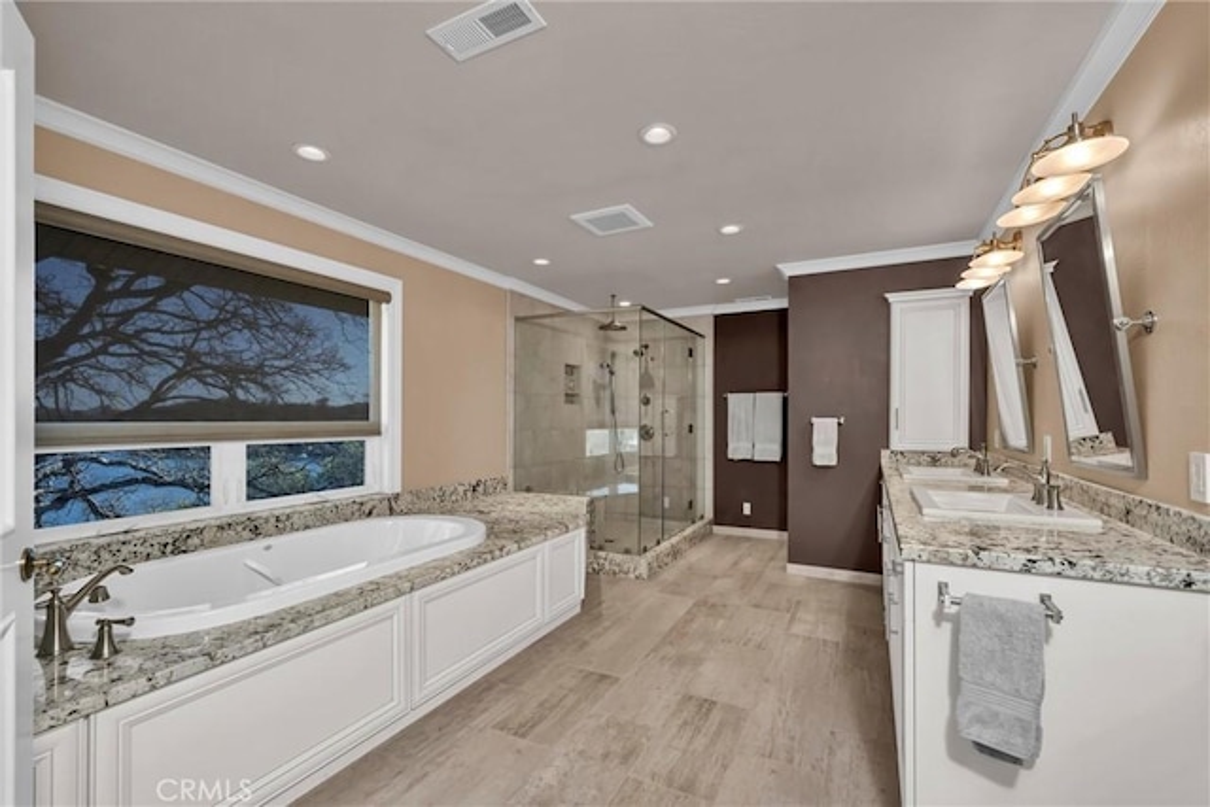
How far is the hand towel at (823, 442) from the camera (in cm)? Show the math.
Opposite edges: (825, 417), (825, 467)
Actual span: about 38.1 cm
Apparent span = 467 - 417 = 50 px
Focal length: about 550 px
Distance from the camera = focal length * actual span / apparent span = 550 * 38.1 / 50 = 419.1 cm
